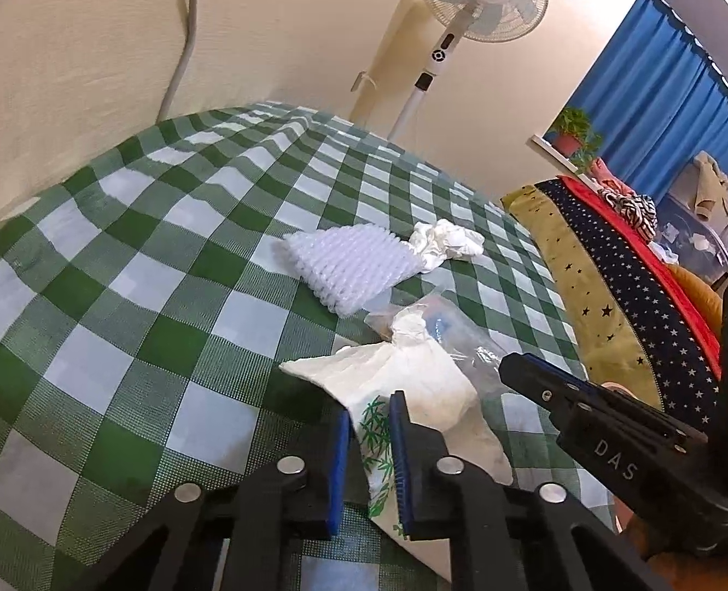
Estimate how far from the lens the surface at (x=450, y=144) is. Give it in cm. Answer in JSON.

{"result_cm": 136.6}

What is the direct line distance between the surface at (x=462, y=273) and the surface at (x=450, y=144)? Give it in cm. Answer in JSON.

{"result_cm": 129.1}

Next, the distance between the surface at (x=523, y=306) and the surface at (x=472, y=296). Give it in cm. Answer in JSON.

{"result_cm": 7.0}

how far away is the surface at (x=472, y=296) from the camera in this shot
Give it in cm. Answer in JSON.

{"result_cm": 27.6}

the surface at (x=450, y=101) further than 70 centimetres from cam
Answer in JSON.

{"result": true}

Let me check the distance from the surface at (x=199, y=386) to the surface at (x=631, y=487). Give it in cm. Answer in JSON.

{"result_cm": 17.1}

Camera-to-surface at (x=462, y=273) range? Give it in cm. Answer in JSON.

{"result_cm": 29.4}

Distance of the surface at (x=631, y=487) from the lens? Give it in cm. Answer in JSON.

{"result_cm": 7.3}

